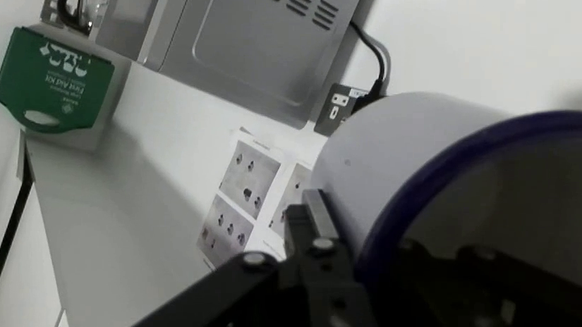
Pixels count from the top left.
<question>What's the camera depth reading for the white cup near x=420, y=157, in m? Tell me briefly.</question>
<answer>I'd say 0.128 m.</answer>
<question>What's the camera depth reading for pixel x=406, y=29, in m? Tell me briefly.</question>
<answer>I'd say 0.661 m.</answer>
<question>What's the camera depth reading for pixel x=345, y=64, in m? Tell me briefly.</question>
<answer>I'd say 0.732 m.</answer>
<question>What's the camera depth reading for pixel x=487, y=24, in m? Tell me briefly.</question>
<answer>I'd say 0.575 m.</answer>
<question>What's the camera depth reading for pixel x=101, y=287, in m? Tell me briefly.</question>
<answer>I'd say 0.756 m.</answer>
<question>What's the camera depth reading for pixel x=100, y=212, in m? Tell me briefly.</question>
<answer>I'd say 1.047 m.</answer>
